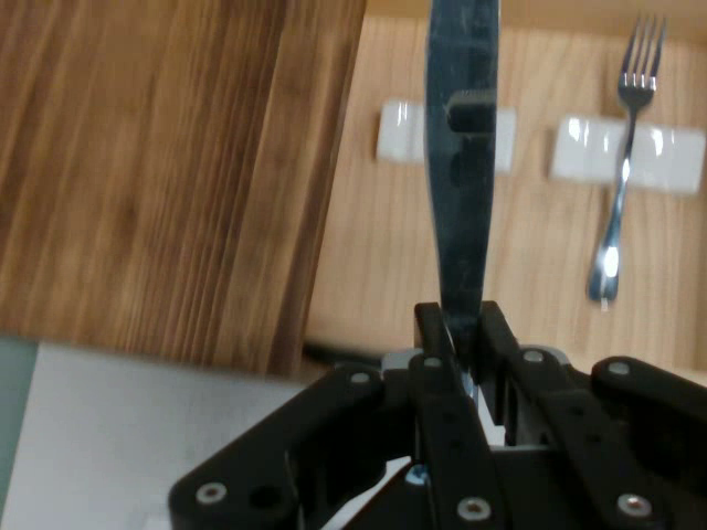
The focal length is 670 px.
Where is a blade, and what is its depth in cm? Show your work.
Pixel: (462, 41)
Edge pixels: (428, 177), (493, 179)
Apparent size = sqrt((493 - 428)**2 + (179 - 177)**2) = 65 px
Real size ~ 1.6 cm
Distance from the camera = focal length * real size / apparent size = 670 * 1.6 / 65 = 16.5 cm
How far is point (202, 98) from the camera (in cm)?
44.0
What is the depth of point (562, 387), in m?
0.14
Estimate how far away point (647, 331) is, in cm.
48.4
